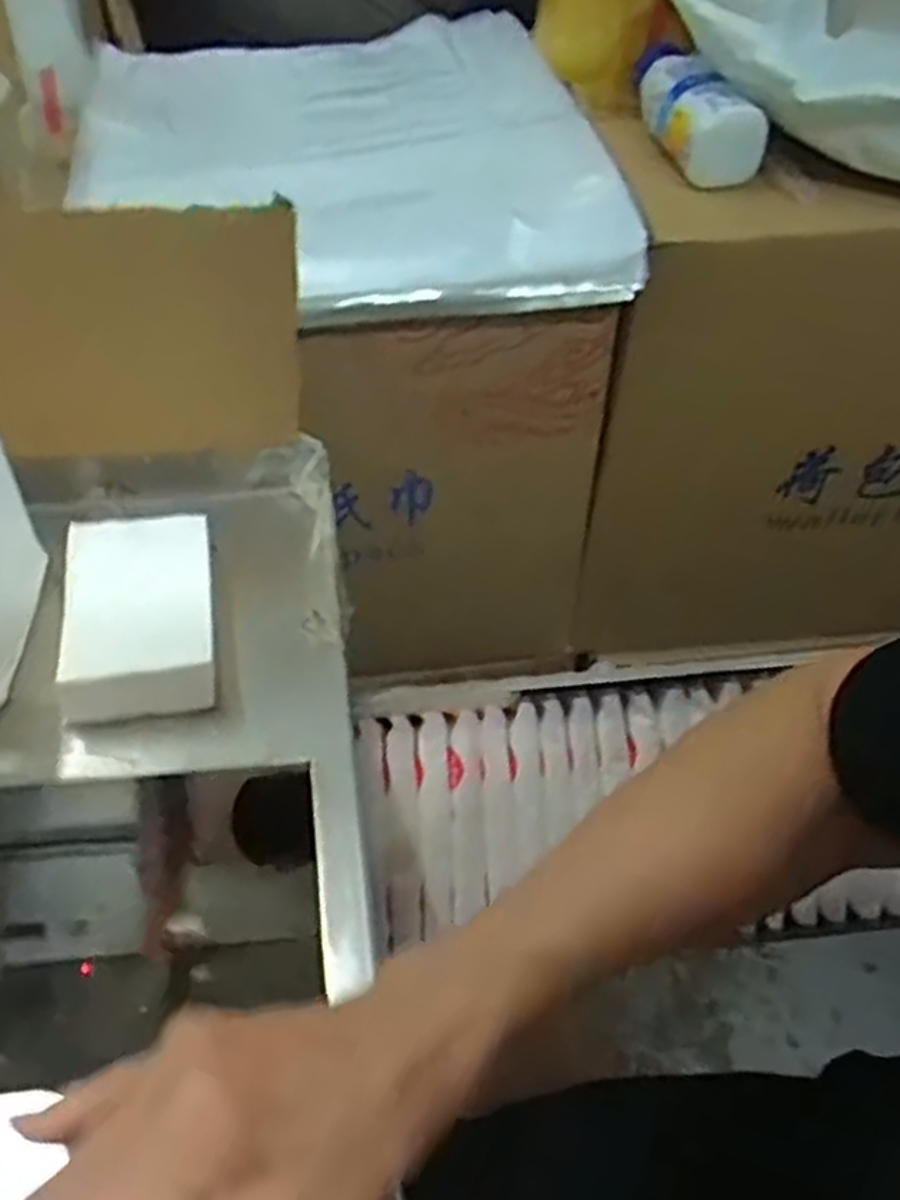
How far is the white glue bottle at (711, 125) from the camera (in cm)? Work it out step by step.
Endpoints: (636, 68), (757, 173)
True size ≈ 10.3 cm
Apparent size = √((757 − 636)² + (173 − 68)²) = 160 px
Focal length ≈ 1000 px
Distance from the camera = focal length × true size ÷ apparent size = 1000 × 10.3 ÷ 160 = 64.4 cm
